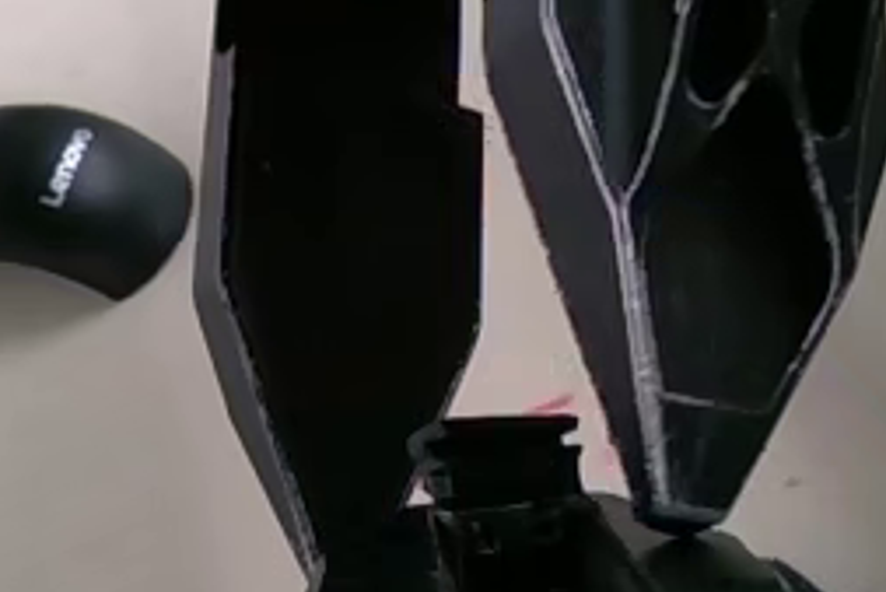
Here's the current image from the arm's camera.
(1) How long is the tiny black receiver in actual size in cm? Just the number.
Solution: 1.2
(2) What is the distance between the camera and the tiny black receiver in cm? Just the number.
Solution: 10.2
